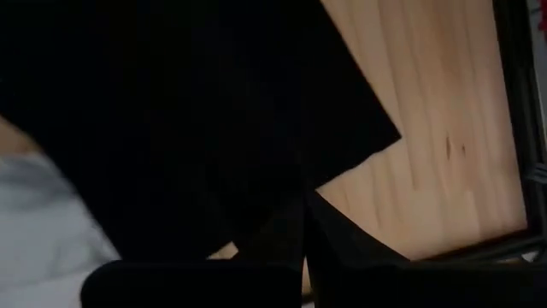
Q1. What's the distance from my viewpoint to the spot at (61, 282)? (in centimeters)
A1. The camera is 33.5cm from the spot at (61, 282).

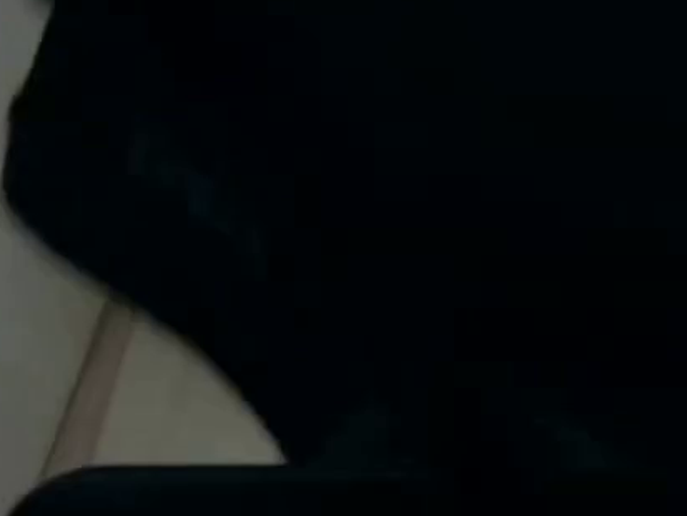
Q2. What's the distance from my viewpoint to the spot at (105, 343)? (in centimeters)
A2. The camera is 14.4cm from the spot at (105, 343).

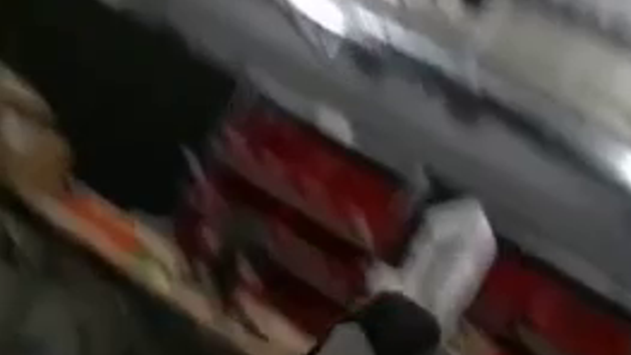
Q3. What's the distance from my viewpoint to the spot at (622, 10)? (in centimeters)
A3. The camera is 289.2cm from the spot at (622, 10).

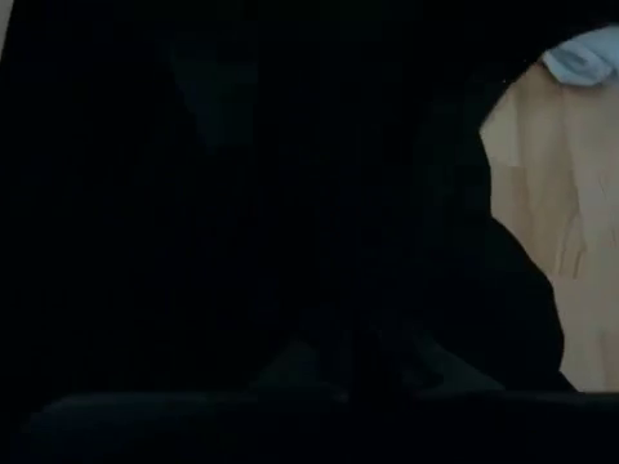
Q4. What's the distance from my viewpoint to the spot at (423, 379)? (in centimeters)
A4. The camera is 6.1cm from the spot at (423, 379).

